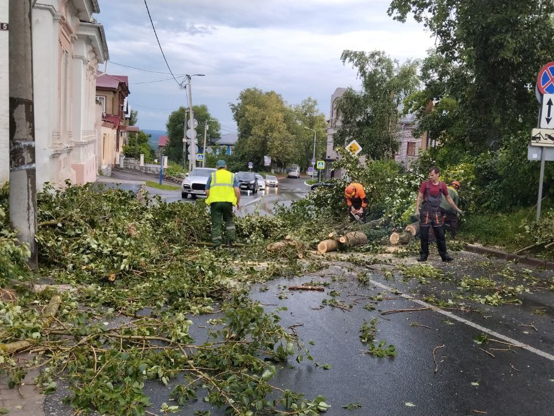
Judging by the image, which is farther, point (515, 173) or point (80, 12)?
point (80, 12)

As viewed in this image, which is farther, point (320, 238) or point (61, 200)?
point (320, 238)

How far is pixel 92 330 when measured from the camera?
206 inches

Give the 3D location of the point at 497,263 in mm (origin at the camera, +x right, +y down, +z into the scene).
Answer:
(3994, 997, 10634)

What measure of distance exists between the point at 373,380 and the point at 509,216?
375 inches

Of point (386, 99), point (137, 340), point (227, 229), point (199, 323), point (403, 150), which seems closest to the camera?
point (137, 340)

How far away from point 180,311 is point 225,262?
9.97 ft

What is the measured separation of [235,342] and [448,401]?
5.95ft

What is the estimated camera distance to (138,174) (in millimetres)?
54173

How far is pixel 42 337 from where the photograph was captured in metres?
5.15

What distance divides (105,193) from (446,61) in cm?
980

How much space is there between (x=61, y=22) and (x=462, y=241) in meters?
12.1

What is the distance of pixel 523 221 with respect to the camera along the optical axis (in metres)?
11.6

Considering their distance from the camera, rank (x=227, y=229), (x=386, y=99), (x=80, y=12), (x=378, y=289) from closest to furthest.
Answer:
(x=378, y=289) < (x=227, y=229) < (x=80, y=12) < (x=386, y=99)

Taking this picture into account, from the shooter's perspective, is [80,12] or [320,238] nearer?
[320,238]

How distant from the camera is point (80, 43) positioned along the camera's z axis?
2193 centimetres

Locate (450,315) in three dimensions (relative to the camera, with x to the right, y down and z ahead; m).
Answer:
(2.01, 1.24, 6.82)

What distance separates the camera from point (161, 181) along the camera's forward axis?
47369 millimetres

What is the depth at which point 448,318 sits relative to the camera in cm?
667

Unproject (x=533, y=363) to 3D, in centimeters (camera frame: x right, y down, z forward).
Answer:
(227, 137, 519)

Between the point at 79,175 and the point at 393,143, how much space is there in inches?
1028

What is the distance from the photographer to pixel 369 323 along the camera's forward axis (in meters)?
6.41

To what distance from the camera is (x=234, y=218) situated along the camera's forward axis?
12414 millimetres
